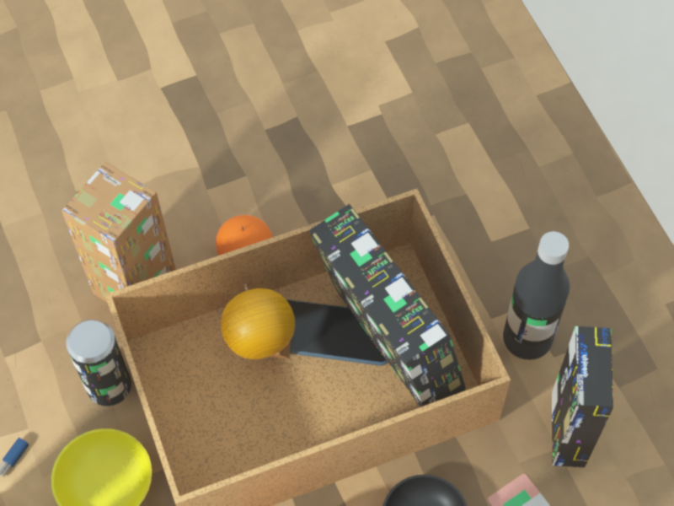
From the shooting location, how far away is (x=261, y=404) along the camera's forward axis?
5.018 ft

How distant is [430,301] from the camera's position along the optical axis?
62.66 inches

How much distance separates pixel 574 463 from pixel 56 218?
2.314 ft

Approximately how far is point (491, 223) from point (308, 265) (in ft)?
0.799

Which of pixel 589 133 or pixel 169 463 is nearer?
pixel 169 463

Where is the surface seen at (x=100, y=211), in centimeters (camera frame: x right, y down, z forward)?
(-25.7, -4.5, 142.5)

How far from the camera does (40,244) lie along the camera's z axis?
1.637 meters

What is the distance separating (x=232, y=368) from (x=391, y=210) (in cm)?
26.6

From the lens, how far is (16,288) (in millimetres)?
1608

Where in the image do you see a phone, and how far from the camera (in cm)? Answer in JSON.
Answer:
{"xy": [331, 334], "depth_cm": 156.3}

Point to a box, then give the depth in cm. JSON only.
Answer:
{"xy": [388, 308], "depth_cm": 139.6}

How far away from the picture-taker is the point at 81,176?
1684mm

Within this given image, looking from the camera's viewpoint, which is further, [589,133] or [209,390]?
[589,133]

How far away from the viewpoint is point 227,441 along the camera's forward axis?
150.8 cm

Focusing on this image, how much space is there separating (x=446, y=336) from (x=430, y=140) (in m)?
0.410

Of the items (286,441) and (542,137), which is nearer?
(286,441)

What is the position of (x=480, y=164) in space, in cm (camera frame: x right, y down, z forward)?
(18.5, -11.4, 168.8)

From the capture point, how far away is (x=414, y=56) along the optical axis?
1.771m

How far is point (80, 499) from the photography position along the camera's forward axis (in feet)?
4.837
